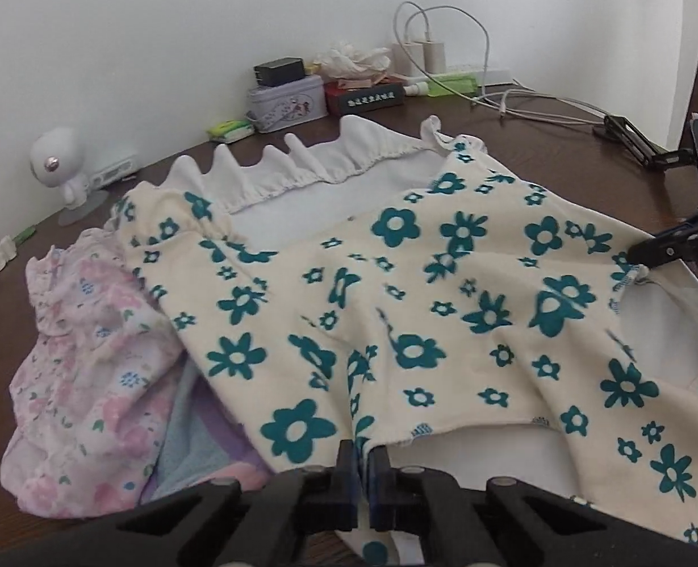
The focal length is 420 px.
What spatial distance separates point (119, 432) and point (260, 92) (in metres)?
0.503

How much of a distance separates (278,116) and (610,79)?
815mm

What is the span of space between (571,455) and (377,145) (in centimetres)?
34.4

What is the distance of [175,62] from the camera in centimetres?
53.1

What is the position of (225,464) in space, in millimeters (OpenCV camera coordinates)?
(-58, 83, 178)

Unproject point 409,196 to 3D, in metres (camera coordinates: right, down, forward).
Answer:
(0.044, -0.065, 0.308)

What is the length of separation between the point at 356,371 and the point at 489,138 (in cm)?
38.0

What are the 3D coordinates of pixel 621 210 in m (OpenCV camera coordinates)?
(0.244, -0.076, 0.324)

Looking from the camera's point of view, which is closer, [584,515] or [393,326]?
[584,515]

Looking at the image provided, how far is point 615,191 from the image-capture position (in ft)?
1.154

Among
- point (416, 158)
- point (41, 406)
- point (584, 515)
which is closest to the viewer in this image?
point (584, 515)

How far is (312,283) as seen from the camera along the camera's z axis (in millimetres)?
261

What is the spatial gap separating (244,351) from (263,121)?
1.472 ft

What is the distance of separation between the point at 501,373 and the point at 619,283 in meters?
0.114

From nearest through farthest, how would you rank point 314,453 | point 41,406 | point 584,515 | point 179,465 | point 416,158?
point 584,515 → point 314,453 → point 179,465 → point 41,406 → point 416,158

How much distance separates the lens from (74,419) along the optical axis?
18.0 cm

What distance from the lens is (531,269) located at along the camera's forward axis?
248mm

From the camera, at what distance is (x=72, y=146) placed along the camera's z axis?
0.453m

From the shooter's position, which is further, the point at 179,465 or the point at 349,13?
the point at 349,13

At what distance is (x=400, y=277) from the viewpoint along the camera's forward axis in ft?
0.868

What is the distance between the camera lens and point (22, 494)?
0.155 m

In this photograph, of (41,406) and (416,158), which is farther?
(416,158)

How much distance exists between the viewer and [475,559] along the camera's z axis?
0.186ft
